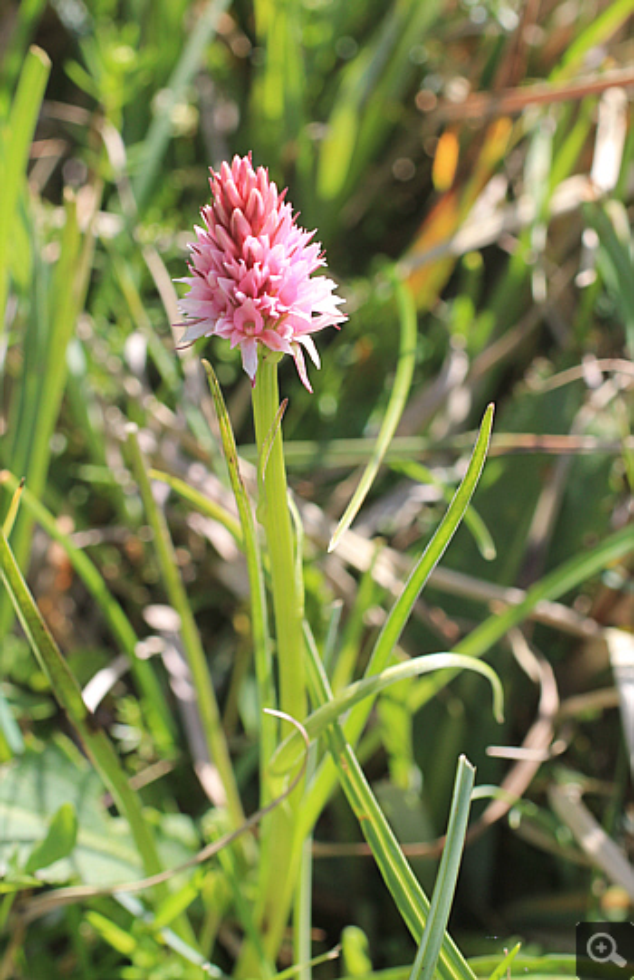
the green flower stem at (287, 656) camera range	166 millimetres
